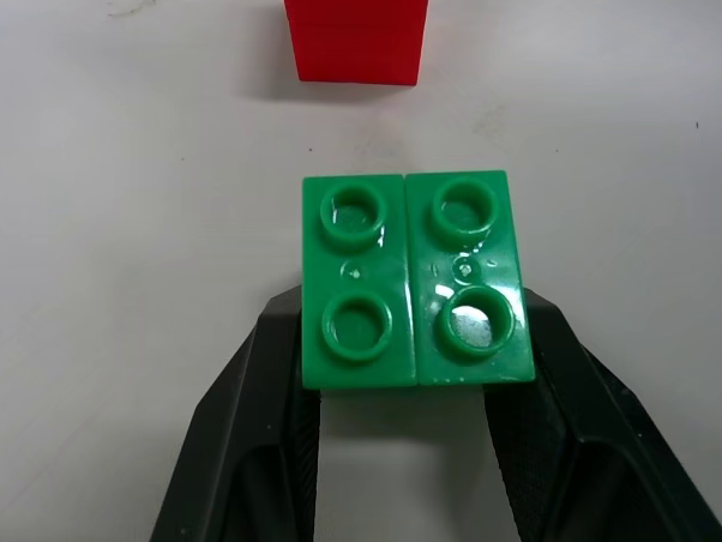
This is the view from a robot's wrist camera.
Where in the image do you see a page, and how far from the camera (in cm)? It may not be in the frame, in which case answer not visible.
not visible
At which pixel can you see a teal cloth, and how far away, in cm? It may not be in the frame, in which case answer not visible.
not visible
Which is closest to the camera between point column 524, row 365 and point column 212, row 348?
Point column 524, row 365.
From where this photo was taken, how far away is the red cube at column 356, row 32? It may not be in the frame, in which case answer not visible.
10.4 centimetres.
